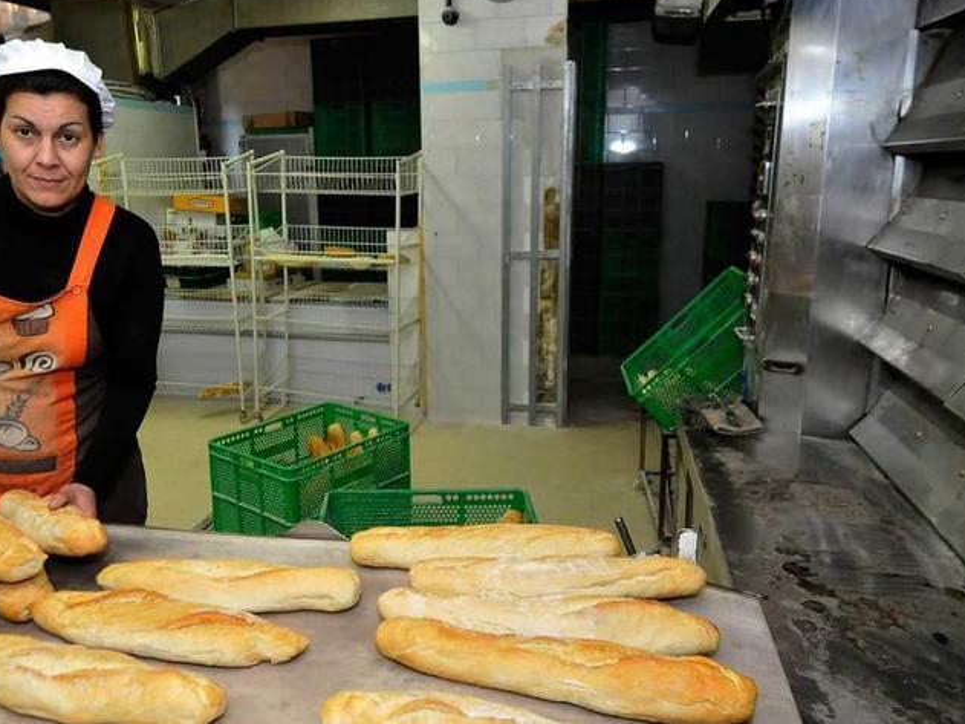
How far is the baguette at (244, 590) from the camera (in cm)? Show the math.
Endpoints: (97, 575), (360, 595)
Actual size ~ 36.9 cm
Size in pixels = sqrt((360 - 97)**2 + (595 - 575)**2) = 264 px
Focal length ~ 760 px
Distance = focal length * actual size / size in pixels = 760 * 36.9 / 264 = 106.2 cm
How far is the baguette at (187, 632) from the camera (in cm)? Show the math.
Endpoints: (36, 603), (299, 655)
Actual size ~ 34.4 cm
Size in pixels = sqrt((299 - 36)**2 + (655 - 603)**2) = 268 px
Distance = focal length * actual size / size in pixels = 760 * 34.4 / 268 = 97.6 cm
